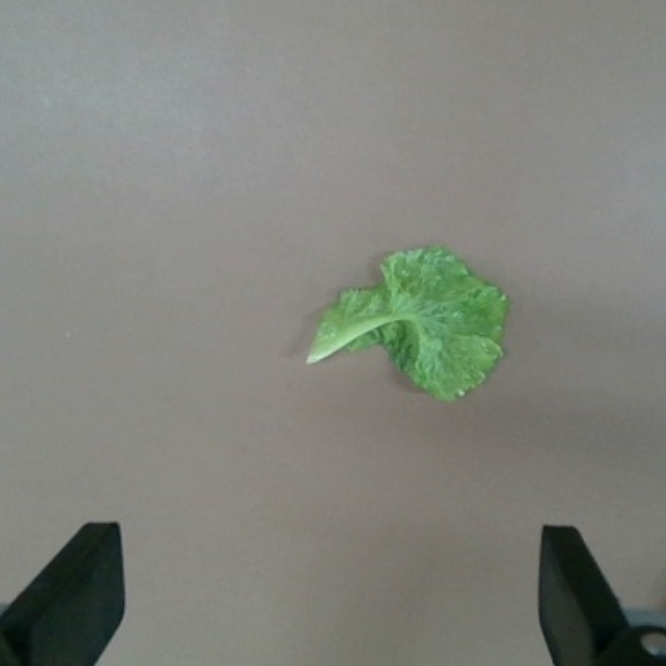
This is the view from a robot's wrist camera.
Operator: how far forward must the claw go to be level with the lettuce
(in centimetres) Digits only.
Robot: 43.7
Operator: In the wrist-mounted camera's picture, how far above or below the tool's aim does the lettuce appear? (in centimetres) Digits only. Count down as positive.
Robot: -0.2
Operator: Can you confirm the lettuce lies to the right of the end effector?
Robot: Yes
